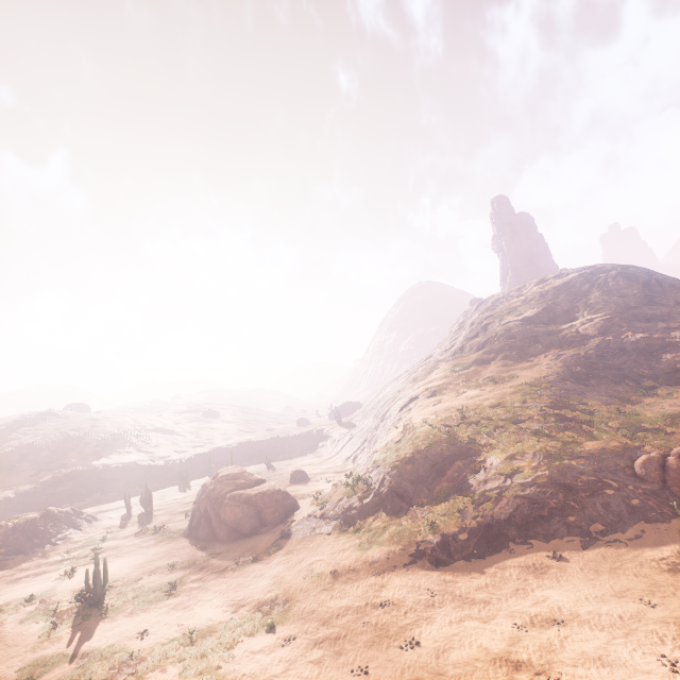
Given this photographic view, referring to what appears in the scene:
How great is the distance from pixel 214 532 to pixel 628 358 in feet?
146

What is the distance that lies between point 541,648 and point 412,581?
6.29 metres

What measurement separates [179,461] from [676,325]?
79.9 metres

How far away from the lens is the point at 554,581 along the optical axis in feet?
50.9

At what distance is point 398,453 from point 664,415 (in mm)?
19794

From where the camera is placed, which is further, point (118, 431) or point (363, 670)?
point (118, 431)

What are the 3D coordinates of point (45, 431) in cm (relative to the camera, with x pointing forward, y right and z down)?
(7375, -6396, 1994)

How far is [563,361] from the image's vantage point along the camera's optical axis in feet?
128

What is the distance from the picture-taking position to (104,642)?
17.1 metres

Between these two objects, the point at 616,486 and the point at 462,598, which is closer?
the point at 462,598

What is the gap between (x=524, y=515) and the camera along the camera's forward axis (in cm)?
1939

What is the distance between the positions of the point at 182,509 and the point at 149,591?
22.0 meters

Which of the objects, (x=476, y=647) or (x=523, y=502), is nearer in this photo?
(x=476, y=647)

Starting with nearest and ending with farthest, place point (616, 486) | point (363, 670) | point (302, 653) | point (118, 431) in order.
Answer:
point (363, 670) < point (302, 653) < point (616, 486) < point (118, 431)

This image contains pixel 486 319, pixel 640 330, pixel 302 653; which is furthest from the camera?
pixel 486 319

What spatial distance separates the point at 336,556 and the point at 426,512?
6.21m

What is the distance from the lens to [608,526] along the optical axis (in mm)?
17734

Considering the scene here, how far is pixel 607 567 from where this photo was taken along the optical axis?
51.4 feet

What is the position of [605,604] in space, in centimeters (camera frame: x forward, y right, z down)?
(1366, 1065, 1060)

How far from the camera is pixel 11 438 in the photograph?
234 ft

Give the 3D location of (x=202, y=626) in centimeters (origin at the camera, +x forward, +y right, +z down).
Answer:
(1695, -686, 1428)

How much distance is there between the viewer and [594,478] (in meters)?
20.4

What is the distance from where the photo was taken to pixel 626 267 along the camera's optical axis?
53.2 meters
